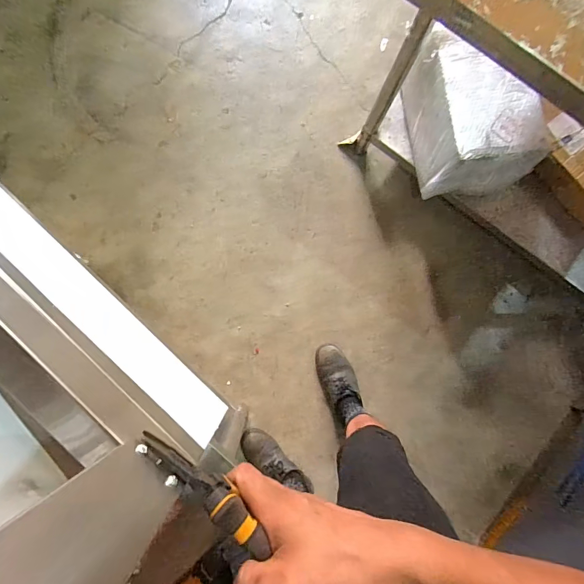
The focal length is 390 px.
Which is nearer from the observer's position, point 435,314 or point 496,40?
point 496,40

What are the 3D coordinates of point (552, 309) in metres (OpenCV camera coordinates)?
(0.937, 0.062, 1.402)

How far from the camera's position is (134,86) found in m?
1.461

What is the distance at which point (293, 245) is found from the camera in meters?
1.428

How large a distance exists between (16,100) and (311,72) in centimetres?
108.6

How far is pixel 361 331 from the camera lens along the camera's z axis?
141.1 centimetres

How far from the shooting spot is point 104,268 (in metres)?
1.383

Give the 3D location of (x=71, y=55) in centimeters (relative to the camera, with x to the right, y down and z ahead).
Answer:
(-82.6, -88.4, 145.7)

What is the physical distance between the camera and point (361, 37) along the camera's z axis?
152.5 centimetres

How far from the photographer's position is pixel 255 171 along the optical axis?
1.443m

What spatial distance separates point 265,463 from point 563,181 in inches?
51.77

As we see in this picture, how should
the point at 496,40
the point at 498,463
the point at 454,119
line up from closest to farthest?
the point at 496,40, the point at 454,119, the point at 498,463

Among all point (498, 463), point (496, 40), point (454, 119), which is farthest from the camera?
point (498, 463)

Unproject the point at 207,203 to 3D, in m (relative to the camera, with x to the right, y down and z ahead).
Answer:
(-0.311, -0.326, 1.428)

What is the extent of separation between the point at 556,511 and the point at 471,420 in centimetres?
36.9

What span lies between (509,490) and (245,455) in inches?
35.73

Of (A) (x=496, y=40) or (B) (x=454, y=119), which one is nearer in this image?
(A) (x=496, y=40)

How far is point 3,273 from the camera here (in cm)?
32.5

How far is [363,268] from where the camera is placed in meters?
1.420

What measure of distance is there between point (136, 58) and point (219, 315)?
3.360 ft

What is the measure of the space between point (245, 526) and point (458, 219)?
4.322 ft

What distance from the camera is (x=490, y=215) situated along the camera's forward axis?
1.341 meters

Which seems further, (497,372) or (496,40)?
(497,372)
